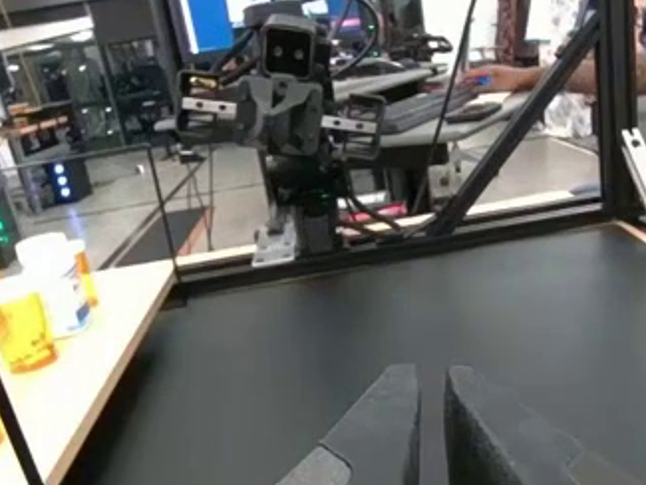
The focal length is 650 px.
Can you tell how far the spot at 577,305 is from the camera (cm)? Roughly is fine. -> 54 cm
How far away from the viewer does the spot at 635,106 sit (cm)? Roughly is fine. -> 72 cm
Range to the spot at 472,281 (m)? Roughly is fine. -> 0.63 m
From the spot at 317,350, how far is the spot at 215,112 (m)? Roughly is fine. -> 0.23 m
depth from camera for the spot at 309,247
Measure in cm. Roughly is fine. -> 76 cm
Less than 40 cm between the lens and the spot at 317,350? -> No
